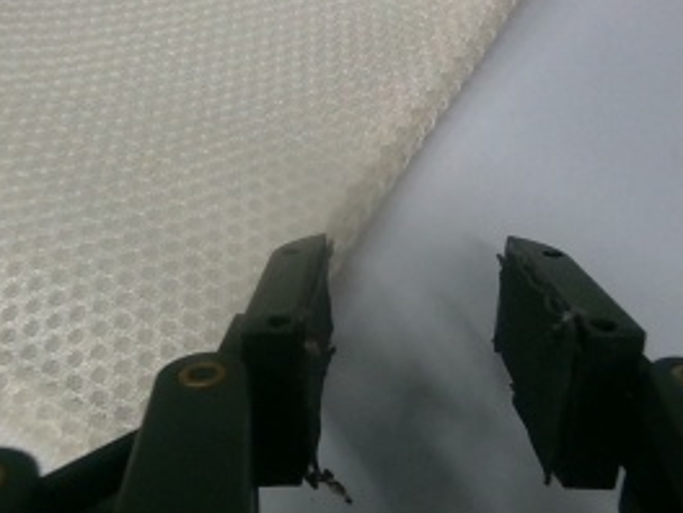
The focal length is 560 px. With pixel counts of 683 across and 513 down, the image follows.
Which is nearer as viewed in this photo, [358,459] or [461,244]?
[358,459]

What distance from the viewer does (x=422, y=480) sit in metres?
0.11

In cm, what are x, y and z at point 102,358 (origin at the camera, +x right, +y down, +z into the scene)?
(-4.7, 2.0, 11.1)

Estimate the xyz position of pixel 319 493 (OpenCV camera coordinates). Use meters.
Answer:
(-0.004, 0.045, 0.108)

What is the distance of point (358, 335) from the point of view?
0.396 ft

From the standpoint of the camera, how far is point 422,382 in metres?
0.12

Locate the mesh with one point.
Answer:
(71, 143)

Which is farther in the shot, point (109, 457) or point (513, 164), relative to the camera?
point (513, 164)

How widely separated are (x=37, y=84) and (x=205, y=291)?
0.269 ft

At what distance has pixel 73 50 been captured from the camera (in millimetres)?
156

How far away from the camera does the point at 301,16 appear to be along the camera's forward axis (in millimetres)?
161

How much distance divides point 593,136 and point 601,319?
0.09m

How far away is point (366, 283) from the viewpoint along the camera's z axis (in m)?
0.13

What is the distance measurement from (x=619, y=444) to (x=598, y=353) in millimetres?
14

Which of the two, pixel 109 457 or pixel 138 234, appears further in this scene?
pixel 138 234

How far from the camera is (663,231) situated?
0.430ft

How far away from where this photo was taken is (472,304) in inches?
4.86
